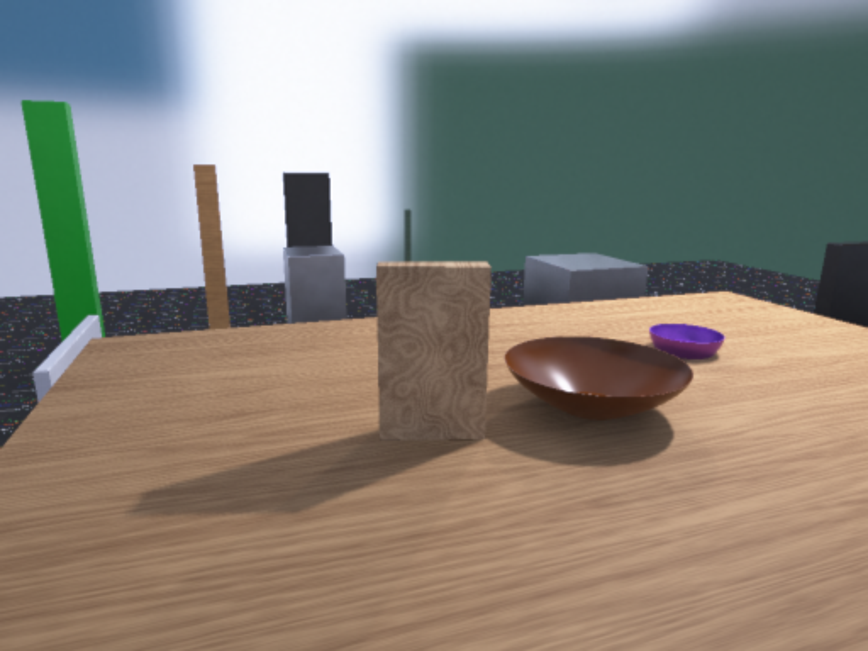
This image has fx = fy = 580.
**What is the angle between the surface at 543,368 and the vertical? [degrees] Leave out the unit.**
53

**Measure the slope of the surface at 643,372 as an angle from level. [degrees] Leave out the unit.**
39

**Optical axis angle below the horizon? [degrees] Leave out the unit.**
16

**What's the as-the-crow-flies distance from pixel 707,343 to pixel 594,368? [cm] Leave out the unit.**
25.8

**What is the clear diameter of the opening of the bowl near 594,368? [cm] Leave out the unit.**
25.1

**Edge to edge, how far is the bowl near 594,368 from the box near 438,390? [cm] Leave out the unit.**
5.1

